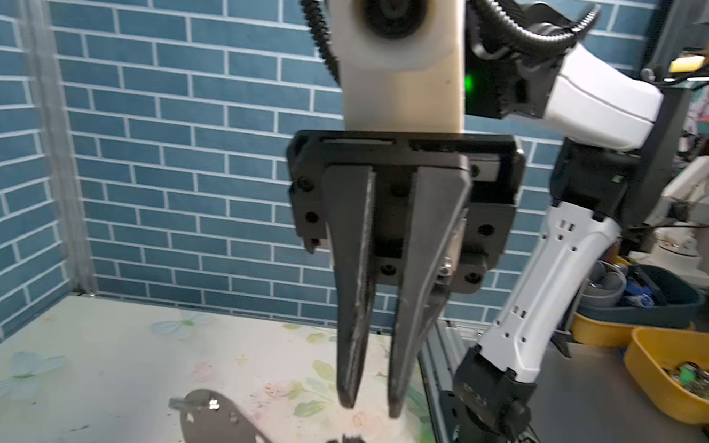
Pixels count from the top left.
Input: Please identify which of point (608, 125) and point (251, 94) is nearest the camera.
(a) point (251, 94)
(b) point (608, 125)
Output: (b) point (608, 125)
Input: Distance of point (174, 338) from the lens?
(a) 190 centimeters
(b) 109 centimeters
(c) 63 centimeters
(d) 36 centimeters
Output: (c) 63 centimeters
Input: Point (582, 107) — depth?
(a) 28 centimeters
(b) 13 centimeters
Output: (a) 28 centimeters
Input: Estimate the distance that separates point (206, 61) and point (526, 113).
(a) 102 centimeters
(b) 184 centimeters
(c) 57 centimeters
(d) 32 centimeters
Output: (c) 57 centimeters
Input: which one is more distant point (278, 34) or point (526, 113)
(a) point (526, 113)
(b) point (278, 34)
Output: (b) point (278, 34)
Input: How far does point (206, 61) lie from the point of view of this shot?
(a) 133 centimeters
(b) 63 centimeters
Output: (b) 63 centimeters
